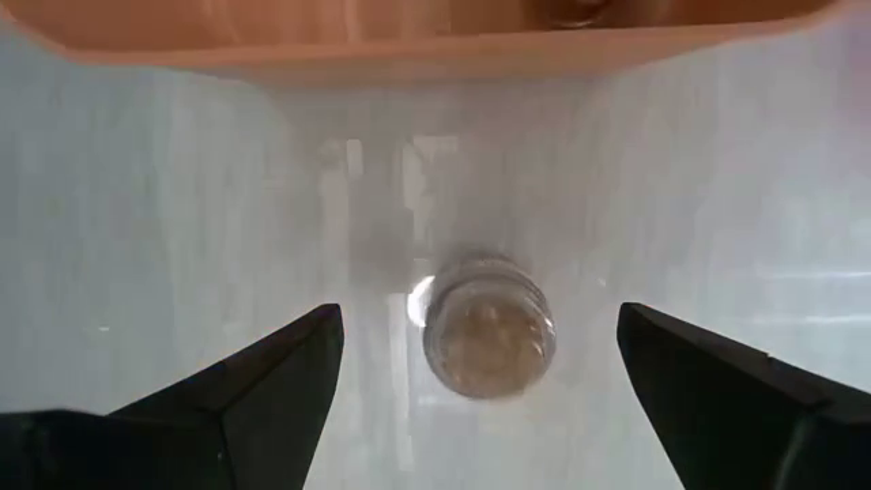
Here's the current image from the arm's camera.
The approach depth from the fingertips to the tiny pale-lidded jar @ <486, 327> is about 33 mm.
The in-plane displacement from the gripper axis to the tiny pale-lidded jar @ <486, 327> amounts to 4 mm right and 22 mm down.
